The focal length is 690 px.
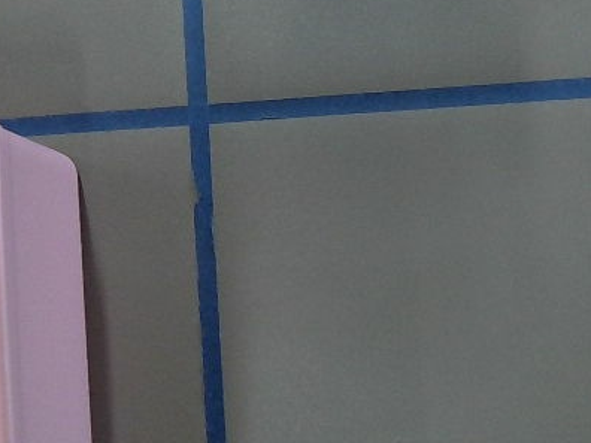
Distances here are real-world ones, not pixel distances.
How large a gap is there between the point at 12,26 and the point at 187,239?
0.473 feet

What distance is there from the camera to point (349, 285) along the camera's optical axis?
0.353m

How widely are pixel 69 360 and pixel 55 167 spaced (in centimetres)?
9.0

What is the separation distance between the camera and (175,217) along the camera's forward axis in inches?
13.99

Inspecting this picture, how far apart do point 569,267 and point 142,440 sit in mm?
234

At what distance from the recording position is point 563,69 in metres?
0.344

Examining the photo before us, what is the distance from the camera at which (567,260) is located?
347 millimetres

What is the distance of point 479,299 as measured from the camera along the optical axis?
13.78 inches

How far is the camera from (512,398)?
1.151ft

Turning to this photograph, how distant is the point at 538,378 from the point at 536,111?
0.134 metres

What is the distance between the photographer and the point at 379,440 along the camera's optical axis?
1.163ft

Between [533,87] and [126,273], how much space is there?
22.8 cm

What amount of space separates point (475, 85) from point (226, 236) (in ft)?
0.486

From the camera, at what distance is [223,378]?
35.7 centimetres

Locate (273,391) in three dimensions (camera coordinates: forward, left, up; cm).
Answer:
(35.6, 1.1, -8.7)

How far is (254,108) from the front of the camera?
0.352 m

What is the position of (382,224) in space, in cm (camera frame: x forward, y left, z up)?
(35.1, -4.4, -0.1)

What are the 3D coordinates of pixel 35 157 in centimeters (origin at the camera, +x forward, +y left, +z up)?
(29.1, 11.0, 2.7)
